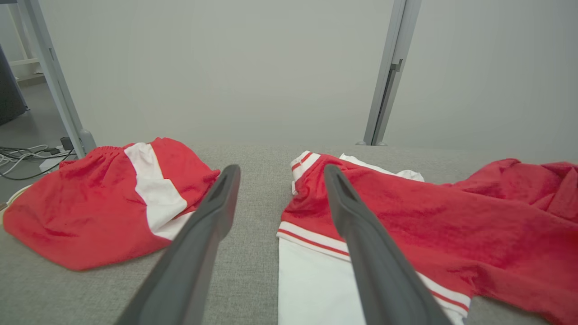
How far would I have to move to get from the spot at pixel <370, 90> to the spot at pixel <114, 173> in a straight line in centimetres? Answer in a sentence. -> distance from the spot at pixel <370, 90> to the spot at pixel <114, 173> is roughly 63.5 centimetres
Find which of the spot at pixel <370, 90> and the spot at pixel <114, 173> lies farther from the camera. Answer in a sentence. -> Of the two, the spot at pixel <370, 90> and the spot at pixel <114, 173>, the farther is the spot at pixel <370, 90>.
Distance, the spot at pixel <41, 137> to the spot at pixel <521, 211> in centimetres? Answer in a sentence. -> The distance separating the spot at pixel <41, 137> and the spot at pixel <521, 211> is roughly 182.8 centimetres.
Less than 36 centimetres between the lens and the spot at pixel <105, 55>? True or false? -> False.
